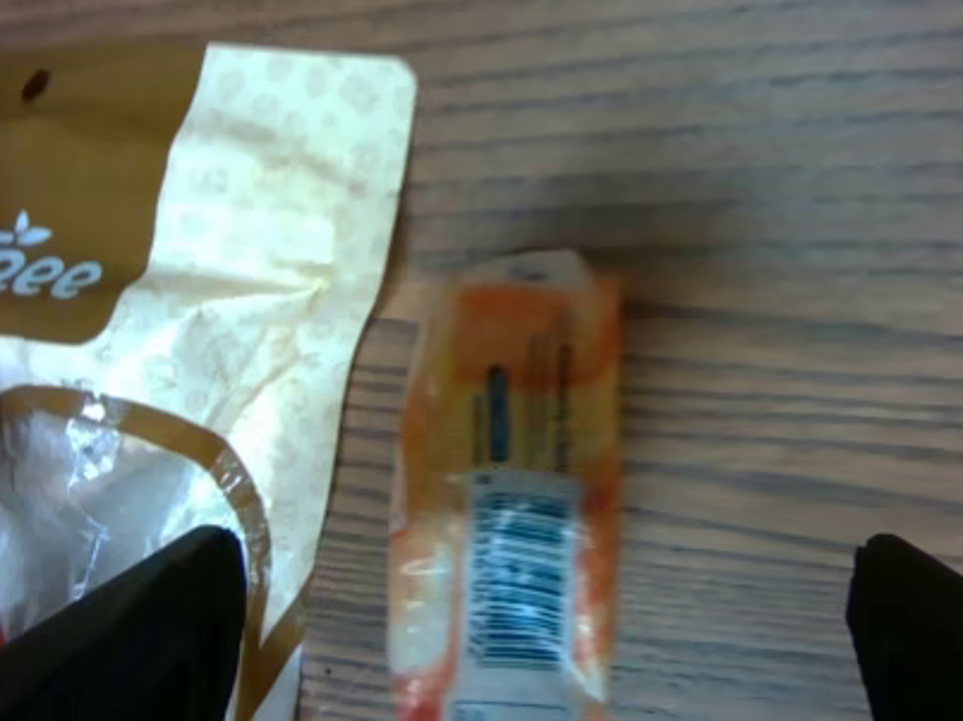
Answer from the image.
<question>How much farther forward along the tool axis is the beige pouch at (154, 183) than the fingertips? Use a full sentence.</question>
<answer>The along-axis distance from the fingertips to the beige pouch at (154, 183) works out to 0.069 m.</answer>
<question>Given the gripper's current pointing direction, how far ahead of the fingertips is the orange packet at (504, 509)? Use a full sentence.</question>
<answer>The approach-axis offset between the TCP and the orange packet at (504, 509) is 0.010 m.</answer>
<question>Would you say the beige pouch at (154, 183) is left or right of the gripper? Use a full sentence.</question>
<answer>The side of the gripper that the beige pouch at (154, 183) is on is the left.</answer>
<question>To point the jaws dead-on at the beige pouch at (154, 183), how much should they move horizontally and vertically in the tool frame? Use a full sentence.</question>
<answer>In the tool frame, pointing the fingers straight at the beige pouch at (154, 183) calls for a shift of 0.076 m left and 0.028 m up.</answer>
